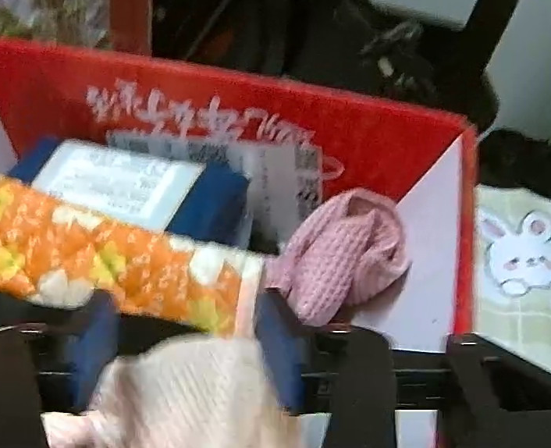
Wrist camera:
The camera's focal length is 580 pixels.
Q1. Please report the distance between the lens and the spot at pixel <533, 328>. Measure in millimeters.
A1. 347 mm

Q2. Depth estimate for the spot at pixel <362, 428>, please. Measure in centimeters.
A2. 6.9 cm

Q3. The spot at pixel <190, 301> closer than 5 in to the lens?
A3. nope

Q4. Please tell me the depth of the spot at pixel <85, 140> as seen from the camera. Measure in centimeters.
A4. 34.6 cm

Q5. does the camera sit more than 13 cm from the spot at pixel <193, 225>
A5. yep

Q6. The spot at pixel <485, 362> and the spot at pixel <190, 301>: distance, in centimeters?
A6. 15.6 cm

